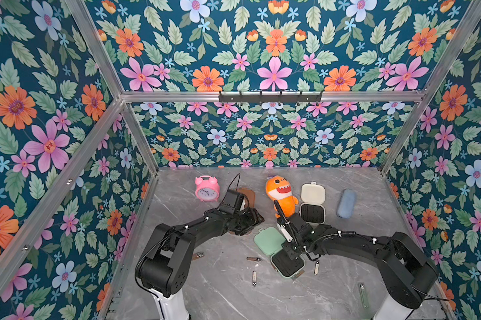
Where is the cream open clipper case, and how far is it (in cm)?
(312, 194), 111.3 cm
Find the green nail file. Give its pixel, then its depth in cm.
(363, 292), 83.7 cm
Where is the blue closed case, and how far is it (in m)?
(348, 198), 1.088 m
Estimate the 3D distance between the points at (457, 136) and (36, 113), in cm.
126.8
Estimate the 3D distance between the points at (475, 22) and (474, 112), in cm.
27.7
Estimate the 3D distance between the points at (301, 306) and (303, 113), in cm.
75.7
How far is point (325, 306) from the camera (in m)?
0.824
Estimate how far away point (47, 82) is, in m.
0.649
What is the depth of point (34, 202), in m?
0.613
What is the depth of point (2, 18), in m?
0.538
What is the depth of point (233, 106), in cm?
100.3
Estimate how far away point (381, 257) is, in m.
0.484
